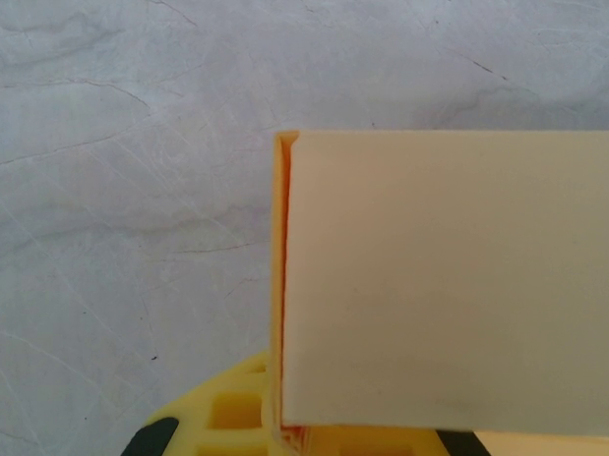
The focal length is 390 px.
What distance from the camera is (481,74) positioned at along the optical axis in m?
0.180

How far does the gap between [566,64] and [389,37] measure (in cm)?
8.2

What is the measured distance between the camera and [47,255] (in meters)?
0.163

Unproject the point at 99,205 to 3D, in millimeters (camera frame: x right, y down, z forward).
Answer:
(-91, -10, 169)

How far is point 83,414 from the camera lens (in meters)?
0.139

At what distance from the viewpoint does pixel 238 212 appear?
0.536 ft

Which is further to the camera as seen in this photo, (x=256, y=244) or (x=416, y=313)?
(x=256, y=244)

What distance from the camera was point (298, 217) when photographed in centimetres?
5.5

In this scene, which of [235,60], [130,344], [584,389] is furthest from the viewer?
[235,60]

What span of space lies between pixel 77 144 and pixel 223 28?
95mm

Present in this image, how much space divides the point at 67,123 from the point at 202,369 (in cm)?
13.8

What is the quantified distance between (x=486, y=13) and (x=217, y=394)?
0.700 feet

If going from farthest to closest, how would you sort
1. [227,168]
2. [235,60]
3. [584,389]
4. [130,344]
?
[235,60], [227,168], [130,344], [584,389]

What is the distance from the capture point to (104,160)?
178 millimetres

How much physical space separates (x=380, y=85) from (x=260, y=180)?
0.238 ft

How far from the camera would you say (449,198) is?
0.055 metres

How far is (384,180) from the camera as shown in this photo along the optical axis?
55mm

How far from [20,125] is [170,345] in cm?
13.9

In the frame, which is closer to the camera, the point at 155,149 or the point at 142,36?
the point at 155,149

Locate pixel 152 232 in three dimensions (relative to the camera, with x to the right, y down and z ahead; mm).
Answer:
(-64, 2, 163)

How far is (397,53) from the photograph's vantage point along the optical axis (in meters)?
0.187

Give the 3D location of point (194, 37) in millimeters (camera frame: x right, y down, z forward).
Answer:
(-58, -100, 201)
